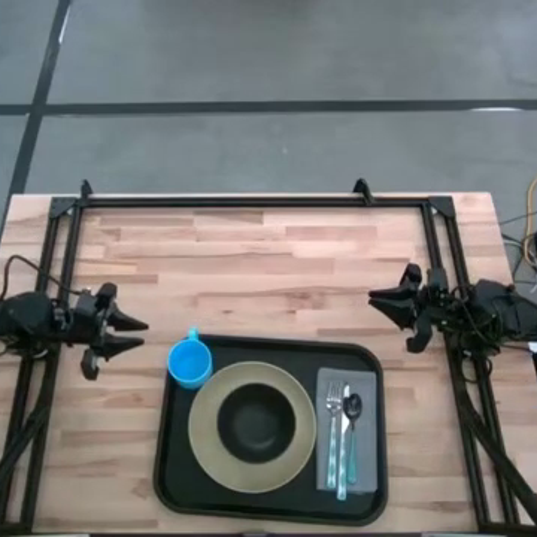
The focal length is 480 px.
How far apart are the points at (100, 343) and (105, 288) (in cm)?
11.7
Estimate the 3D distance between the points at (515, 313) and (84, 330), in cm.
76.8
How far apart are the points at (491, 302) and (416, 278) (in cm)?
15.6
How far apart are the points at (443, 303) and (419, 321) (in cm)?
5.3
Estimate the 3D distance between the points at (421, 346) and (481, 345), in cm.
17.8
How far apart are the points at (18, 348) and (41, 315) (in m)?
0.178
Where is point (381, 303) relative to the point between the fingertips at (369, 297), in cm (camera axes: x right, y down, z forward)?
1.7, 1.0, -1.7
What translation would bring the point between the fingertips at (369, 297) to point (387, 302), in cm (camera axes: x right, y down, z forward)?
2.7, 0.7, -2.0
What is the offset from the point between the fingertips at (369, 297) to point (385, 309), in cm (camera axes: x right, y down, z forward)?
2.6, 2.1, -1.4
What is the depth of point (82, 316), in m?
0.810
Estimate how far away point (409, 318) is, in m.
0.841
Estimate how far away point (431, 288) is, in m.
0.815
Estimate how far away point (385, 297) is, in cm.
88.7
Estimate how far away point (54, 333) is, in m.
0.849
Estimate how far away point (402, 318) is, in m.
0.863
